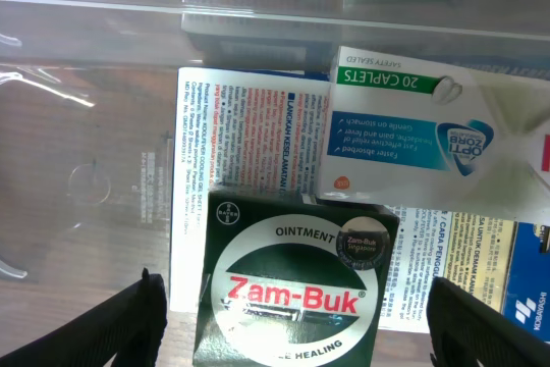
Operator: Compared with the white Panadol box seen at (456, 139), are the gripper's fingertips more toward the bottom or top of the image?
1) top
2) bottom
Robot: 2
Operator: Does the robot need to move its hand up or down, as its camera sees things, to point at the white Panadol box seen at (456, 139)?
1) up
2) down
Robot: 1
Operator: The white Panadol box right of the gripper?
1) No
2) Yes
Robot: 2
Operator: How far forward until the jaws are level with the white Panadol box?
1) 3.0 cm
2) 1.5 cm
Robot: 1
